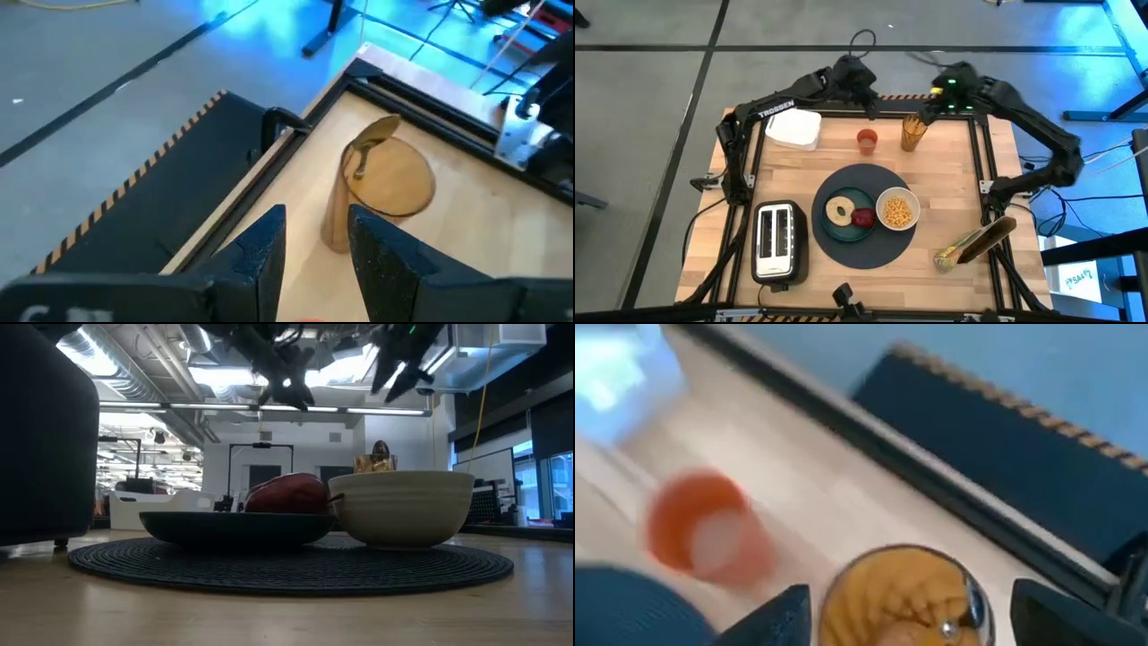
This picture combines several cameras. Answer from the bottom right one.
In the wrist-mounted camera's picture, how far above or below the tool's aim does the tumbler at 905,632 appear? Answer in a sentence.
The vertical component of the tumbler at 905,632's offset from the gripper axis, in the wrist image, is 156 mm down.
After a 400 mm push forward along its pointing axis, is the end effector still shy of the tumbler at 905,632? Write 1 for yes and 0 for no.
0
